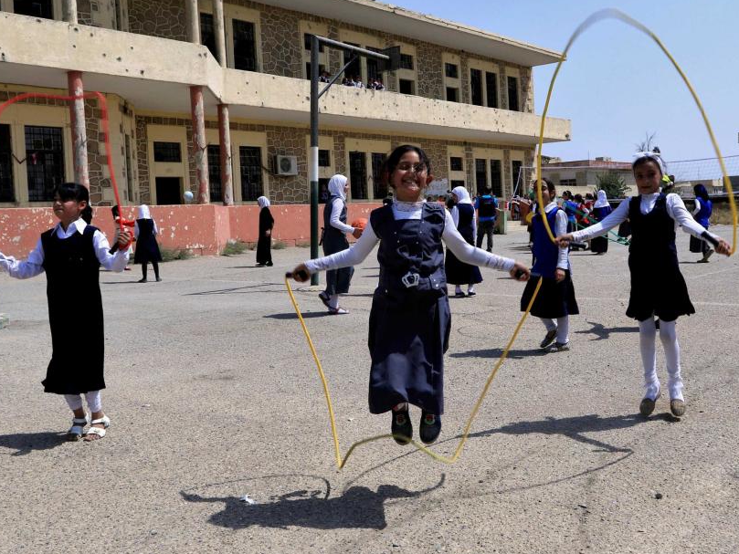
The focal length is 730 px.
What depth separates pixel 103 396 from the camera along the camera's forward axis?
5890 mm

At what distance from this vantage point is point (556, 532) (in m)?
3.30

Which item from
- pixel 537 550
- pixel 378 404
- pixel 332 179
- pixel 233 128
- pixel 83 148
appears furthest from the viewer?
pixel 233 128

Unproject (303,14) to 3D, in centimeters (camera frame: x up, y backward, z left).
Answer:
(1021, -2804, 255)

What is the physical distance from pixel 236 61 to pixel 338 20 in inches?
210

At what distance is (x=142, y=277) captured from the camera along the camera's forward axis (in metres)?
15.6

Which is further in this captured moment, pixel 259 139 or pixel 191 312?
pixel 259 139

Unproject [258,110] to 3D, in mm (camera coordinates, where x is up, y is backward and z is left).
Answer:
(5786, -25177, 3878)

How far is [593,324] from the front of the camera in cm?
893

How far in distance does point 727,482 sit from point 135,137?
22.8 m

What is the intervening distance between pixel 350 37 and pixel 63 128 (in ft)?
44.5

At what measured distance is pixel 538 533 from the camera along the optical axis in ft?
10.8

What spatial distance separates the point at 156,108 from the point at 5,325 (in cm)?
1571

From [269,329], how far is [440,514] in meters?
5.73

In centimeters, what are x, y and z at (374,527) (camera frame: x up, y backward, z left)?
(-116, -340, -2)

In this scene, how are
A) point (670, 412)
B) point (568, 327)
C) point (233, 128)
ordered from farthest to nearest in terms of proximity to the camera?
point (233, 128)
point (568, 327)
point (670, 412)

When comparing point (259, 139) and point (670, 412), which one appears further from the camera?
point (259, 139)

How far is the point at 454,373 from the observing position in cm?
654

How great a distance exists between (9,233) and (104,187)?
3973 mm

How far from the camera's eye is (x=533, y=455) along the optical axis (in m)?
4.33

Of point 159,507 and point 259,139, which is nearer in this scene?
point 159,507

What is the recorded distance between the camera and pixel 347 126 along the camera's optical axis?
29906 mm

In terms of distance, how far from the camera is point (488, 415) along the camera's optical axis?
5.19 meters
